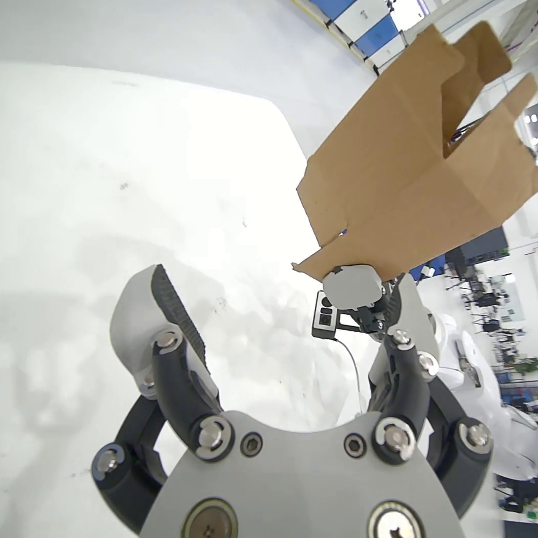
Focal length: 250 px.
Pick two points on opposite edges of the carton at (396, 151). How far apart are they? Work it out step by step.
True size ≈ 12.7 cm
Edge pixels: (355, 104), (473, 239)
Size in the image = √((473 − 355)² + (239 − 104)²) = 179 px
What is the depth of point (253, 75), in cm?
184.9
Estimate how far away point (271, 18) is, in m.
2.421
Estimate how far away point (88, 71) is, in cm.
24.6
